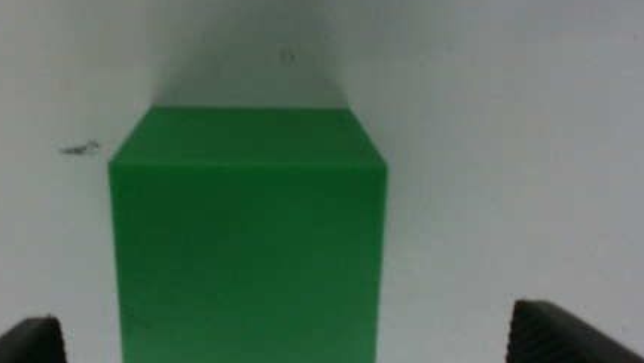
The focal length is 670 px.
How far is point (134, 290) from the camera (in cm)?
11.7
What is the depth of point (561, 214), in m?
0.17
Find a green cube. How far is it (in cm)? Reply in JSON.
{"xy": [250, 186], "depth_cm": 11.3}
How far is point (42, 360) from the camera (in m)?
0.10
